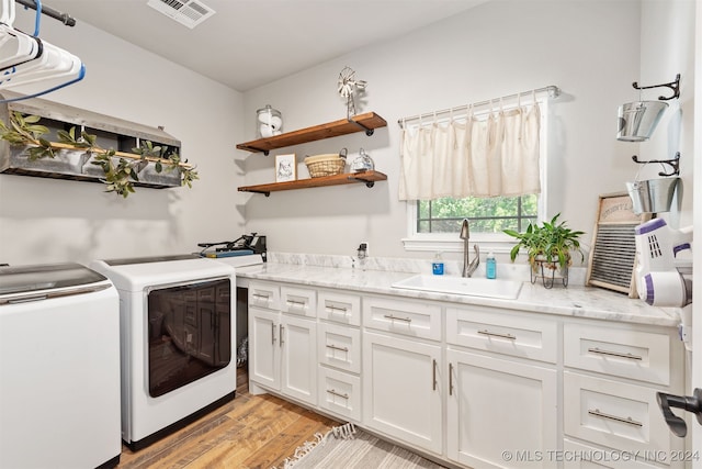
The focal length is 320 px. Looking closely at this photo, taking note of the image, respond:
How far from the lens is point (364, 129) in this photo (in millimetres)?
2508

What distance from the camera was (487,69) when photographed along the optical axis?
6.84 ft

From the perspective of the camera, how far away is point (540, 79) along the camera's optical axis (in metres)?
1.91

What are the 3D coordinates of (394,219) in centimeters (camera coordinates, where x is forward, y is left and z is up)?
(244, -33, 12)

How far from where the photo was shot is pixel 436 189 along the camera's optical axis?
7.23 feet

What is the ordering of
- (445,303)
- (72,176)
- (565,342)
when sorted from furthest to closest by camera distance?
(72,176)
(445,303)
(565,342)

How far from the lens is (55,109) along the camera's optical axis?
6.31 ft

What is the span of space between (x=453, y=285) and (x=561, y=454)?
3.20 feet

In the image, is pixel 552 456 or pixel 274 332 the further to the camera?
pixel 274 332

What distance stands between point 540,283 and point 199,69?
3204 mm

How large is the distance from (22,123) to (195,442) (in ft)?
6.45

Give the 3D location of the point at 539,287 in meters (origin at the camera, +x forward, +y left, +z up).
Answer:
(1.78, -1.04, -0.29)

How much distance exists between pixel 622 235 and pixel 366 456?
176 cm

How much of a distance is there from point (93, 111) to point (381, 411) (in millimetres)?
2785

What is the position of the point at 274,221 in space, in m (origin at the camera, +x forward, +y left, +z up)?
(3.13, 0.75, 0.13)

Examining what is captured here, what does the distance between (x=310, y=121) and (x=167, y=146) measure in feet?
3.89

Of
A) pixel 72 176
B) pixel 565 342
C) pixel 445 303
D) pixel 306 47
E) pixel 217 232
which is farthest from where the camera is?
pixel 217 232

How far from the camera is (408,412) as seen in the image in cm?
172

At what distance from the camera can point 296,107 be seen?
9.72 ft

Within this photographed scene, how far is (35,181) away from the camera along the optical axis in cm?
201

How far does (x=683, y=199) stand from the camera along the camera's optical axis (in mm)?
1118

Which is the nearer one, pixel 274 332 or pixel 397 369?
pixel 397 369

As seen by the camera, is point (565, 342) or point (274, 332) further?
point (274, 332)
